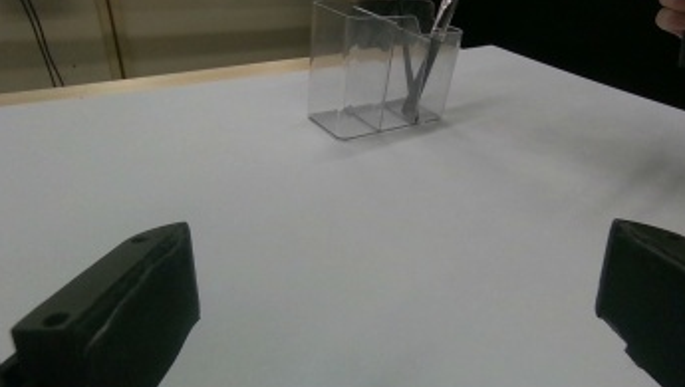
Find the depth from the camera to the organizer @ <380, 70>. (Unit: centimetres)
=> around 34.9 cm
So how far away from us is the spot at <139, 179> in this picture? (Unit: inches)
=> around 11.5 in
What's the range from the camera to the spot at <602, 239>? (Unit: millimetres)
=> around 285 mm
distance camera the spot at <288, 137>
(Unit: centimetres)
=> around 36.3 cm
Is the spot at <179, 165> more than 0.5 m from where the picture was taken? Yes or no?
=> no
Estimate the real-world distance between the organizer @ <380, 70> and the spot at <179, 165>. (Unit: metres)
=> around 0.171 m
